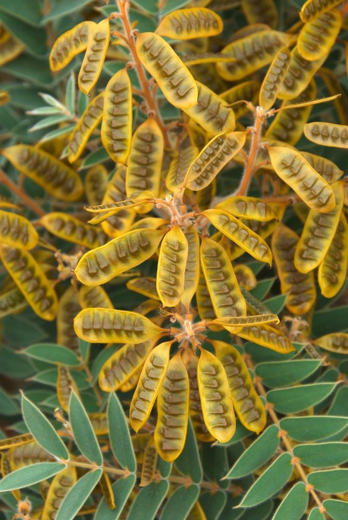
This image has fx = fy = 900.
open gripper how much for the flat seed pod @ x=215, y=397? 0.5 inches
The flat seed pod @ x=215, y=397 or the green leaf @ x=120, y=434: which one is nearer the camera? The flat seed pod
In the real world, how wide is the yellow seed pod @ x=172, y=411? 0.5 inches
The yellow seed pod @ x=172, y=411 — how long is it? 1.9 inches
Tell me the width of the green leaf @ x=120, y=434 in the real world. 0.4 inches
